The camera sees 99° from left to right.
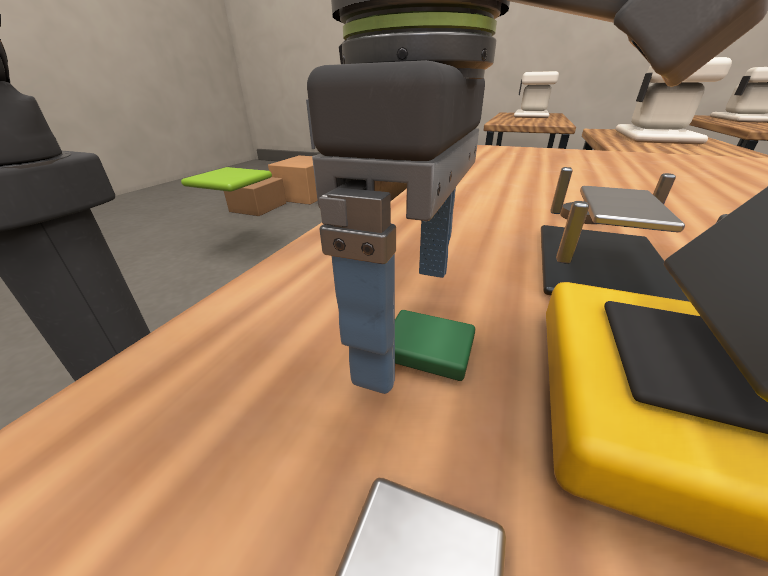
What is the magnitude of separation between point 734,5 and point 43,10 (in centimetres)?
449.3

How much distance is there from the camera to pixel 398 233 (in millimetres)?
397

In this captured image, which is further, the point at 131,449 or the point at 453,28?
the point at 131,449

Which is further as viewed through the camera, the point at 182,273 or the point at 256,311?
the point at 182,273

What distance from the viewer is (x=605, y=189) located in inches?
12.67

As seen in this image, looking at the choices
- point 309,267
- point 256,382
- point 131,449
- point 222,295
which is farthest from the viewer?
point 309,267

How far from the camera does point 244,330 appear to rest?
9.46 inches

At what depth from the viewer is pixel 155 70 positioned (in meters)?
3.577

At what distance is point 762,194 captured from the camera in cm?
15.6

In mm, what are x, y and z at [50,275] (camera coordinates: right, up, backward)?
(-615, 23, -603)

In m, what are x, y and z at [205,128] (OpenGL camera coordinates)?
(-2.326, 2.078, -4.264)

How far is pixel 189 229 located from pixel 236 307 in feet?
9.109

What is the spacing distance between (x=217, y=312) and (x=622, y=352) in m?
0.269

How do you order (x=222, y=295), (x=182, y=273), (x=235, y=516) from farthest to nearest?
(x=182, y=273)
(x=222, y=295)
(x=235, y=516)

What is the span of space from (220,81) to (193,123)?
754mm

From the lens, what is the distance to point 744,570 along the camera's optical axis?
120 mm

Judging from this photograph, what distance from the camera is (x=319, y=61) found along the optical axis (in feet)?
13.512

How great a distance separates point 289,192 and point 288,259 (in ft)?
9.983

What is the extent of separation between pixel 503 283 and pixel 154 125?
4681mm

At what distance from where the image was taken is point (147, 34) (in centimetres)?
344.1

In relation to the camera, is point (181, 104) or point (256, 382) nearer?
point (256, 382)

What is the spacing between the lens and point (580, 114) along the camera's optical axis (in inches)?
135.26

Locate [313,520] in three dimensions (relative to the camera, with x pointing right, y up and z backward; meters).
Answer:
(-0.029, -0.095, -0.134)
